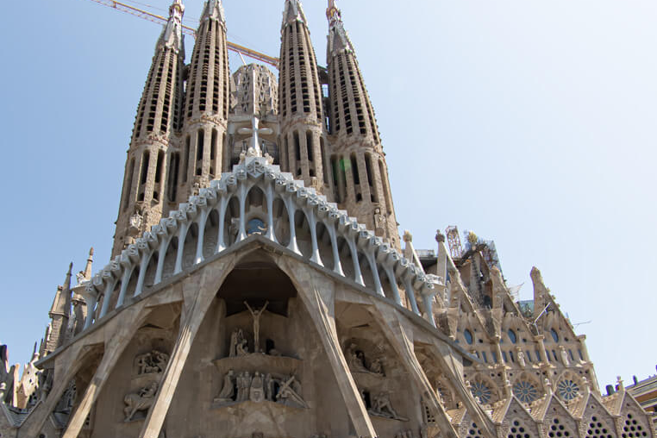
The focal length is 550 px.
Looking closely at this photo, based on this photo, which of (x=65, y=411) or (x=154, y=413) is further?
(x=65, y=411)

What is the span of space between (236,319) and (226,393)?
4994 mm

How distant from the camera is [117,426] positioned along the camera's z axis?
2893 centimetres

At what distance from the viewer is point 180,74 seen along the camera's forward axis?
174 feet

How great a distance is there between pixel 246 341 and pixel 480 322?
25.2 meters

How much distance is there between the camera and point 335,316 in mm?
30672

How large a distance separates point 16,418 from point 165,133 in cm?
2467

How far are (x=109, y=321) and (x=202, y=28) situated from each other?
34.5 m

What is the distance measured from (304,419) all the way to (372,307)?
278 inches

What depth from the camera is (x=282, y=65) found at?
5200 cm

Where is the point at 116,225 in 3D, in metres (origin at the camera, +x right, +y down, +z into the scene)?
(-16.22, 0.47, 40.69)

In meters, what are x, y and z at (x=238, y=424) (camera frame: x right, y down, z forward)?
(-4.79, 10.88, 28.28)

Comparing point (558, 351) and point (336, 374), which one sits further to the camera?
point (558, 351)

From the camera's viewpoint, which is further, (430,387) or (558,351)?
(558,351)

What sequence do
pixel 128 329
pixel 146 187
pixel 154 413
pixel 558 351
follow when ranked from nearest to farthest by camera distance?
pixel 154 413, pixel 128 329, pixel 146 187, pixel 558 351

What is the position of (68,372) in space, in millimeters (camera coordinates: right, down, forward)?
(-13799, 8152, 27559)

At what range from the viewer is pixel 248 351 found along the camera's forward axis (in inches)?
1216

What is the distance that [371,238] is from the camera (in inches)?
1272

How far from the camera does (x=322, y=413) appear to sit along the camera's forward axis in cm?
2954

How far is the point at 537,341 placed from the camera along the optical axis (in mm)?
48794

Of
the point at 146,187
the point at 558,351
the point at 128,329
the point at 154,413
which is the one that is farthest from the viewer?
the point at 558,351

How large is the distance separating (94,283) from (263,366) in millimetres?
11475

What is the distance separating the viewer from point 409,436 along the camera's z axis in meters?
29.3
